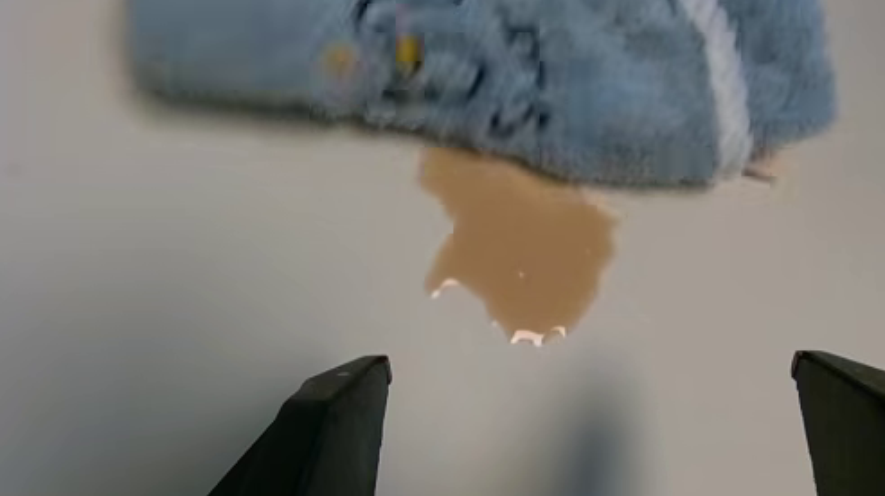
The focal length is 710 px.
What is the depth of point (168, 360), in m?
0.14
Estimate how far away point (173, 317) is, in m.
0.15
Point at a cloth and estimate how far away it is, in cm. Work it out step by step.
Position in the image: (661, 62)
Opposite edges: (130, 51), (824, 51)
Span in the image = 824 - 130 = 694 px
Actual span ≈ 17.7 cm
Depth = focal length × actual span / span in the image = 710 × 17.7 / 694 = 18.1 cm
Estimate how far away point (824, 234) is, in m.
0.20
